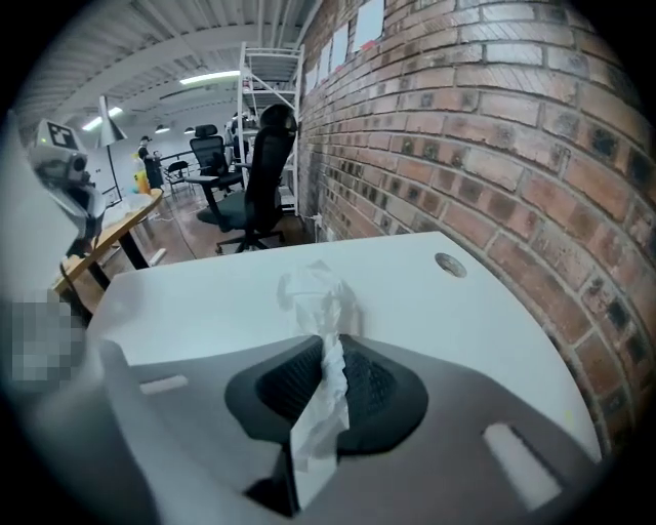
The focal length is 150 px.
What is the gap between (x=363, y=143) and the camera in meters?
0.51

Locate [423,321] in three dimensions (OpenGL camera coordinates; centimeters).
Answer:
(9.3, -6.1, -13.3)

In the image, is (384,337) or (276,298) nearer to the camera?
(384,337)

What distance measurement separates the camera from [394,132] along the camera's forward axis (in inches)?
14.30

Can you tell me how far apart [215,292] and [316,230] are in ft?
3.85

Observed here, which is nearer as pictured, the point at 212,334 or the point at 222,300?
the point at 212,334

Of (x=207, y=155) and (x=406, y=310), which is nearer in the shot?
(x=406, y=310)

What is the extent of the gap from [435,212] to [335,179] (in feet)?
2.00

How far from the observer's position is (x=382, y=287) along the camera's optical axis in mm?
164

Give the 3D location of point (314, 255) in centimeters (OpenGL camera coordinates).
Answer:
(-1.9, 0.5, -19.4)

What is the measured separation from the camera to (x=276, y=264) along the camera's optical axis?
17.6 cm

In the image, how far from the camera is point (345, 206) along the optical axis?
0.73 metres

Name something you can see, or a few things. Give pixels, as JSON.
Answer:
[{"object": "round cable port", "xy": [450, 266]}, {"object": "brick wall", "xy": [492, 124]}]

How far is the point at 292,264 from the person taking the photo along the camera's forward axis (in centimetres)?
17.8

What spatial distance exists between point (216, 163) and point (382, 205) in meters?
2.41

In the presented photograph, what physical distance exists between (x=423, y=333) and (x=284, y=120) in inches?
41.97

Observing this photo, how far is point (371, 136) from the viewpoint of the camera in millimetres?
455

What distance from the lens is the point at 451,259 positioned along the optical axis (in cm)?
22.2
